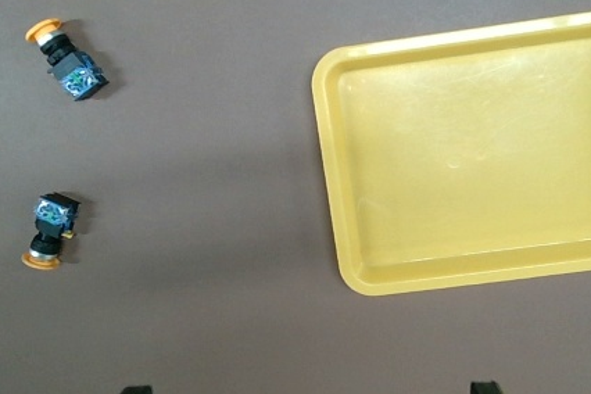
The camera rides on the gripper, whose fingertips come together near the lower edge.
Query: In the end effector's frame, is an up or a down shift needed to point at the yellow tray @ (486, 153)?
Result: The gripper should go up.
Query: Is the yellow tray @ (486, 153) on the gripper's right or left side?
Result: The yellow tray @ (486, 153)? right.
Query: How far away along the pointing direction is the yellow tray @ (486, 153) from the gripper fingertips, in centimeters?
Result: 41.5 centimeters in the pointing direction.
